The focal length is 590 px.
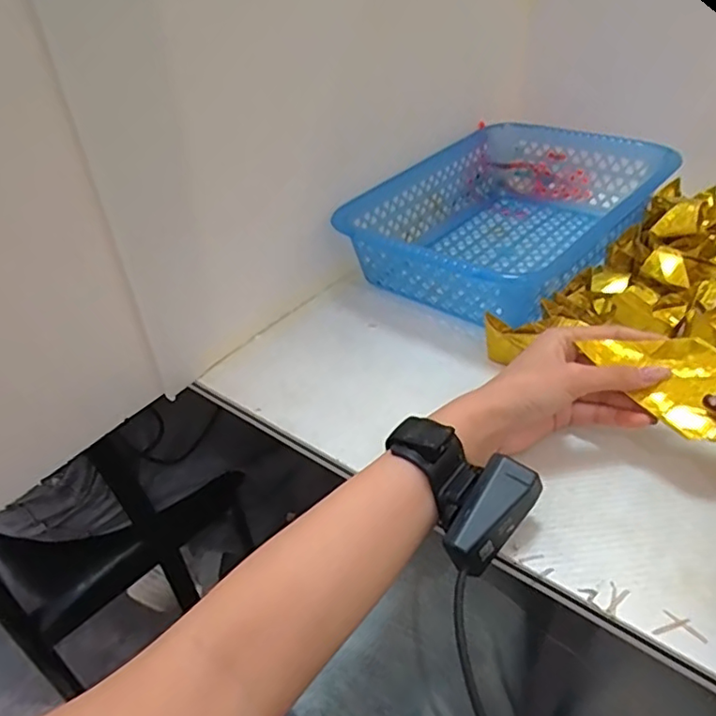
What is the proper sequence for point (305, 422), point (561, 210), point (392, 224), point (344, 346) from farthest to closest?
1. point (561, 210)
2. point (392, 224)
3. point (344, 346)
4. point (305, 422)

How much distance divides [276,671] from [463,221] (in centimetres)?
55.8

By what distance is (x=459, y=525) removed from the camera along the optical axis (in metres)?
0.35

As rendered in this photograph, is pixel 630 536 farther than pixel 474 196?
No

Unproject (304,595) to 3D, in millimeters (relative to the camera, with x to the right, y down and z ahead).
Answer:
(-28, 125, 310)

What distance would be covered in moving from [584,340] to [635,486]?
10.5 centimetres

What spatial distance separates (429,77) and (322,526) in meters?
0.62

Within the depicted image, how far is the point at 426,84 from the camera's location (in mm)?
747

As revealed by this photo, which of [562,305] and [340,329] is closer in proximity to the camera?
[562,305]

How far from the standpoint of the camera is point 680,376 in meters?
0.39

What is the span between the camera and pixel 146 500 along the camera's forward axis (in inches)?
31.43

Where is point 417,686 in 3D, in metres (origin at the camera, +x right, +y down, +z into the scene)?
(0.042, 0.234, 0.422)

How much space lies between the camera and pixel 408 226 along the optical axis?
0.67 meters

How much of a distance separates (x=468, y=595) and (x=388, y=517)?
0.403ft

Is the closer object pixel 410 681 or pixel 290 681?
pixel 290 681

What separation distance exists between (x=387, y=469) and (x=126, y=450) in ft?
1.62

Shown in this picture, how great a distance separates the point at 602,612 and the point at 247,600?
0.652 feet

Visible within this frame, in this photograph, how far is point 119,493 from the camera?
76.7cm

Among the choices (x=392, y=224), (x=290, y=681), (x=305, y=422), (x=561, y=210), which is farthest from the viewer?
(x=561, y=210)

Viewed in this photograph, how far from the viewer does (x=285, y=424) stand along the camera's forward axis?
18.85 inches

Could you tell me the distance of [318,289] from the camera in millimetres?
636

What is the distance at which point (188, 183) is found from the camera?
1.765ft

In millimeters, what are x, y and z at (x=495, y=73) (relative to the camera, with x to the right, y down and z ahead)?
(187, -385, 797)
